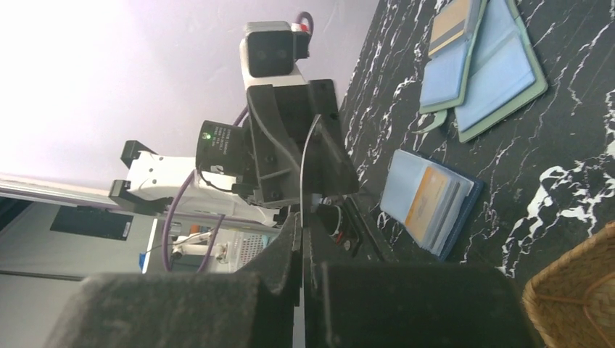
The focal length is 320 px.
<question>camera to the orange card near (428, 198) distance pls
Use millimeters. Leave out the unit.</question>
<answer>385</answer>
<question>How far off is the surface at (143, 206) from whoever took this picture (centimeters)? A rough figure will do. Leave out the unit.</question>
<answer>49</answer>
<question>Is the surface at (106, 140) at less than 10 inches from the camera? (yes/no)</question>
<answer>no</answer>
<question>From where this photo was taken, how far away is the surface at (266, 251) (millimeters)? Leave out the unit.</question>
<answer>94</answer>
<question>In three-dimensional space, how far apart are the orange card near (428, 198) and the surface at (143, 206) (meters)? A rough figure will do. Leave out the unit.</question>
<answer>0.42</answer>
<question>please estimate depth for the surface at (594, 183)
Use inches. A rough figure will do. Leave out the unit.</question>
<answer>9</answer>
